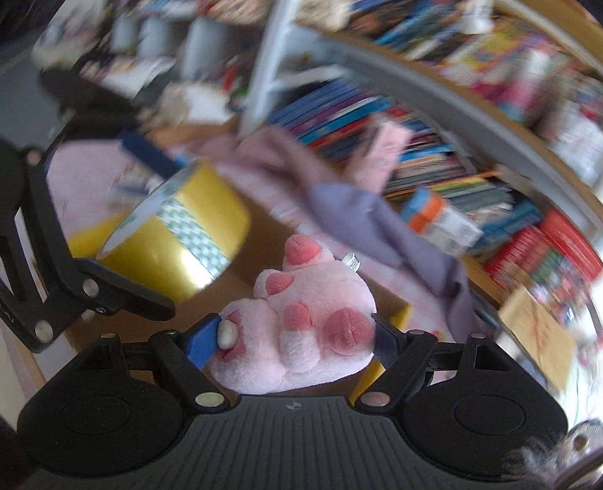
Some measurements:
Input: How far would I have to move to get from the pink plush paw toy at (301, 324) to the tape roll at (177, 241) in a straight line?
Output: approx 2.6 in
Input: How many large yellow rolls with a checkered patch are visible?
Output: One
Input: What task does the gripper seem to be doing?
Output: Handling a pink plush toy over a box
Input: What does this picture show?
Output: A black gripper holds a pink plush toy above an open box, with a large yellow roll by another black gripper-like device and shelves of books in the cluttered background.
